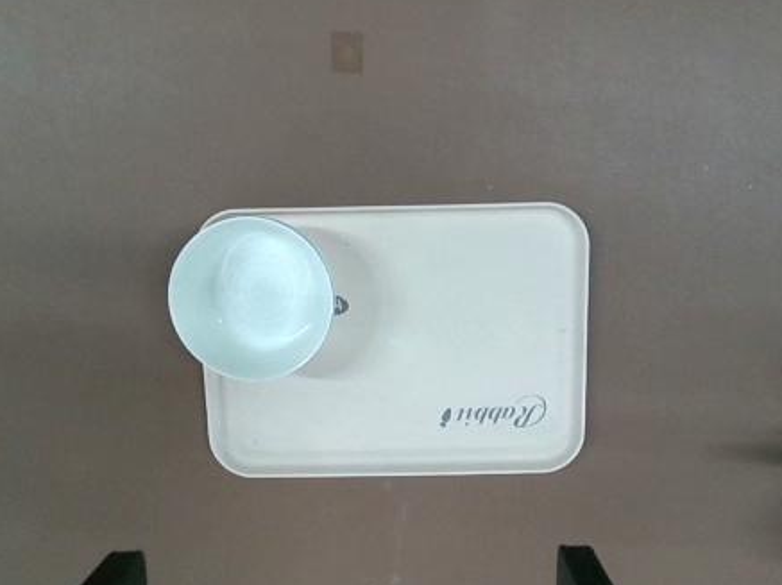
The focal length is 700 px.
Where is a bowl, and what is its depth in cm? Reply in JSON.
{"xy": [251, 292], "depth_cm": 53.6}
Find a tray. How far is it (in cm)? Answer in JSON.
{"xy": [448, 399], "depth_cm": 56.8}
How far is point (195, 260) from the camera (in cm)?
51.0
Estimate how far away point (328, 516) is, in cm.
58.9
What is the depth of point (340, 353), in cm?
56.3
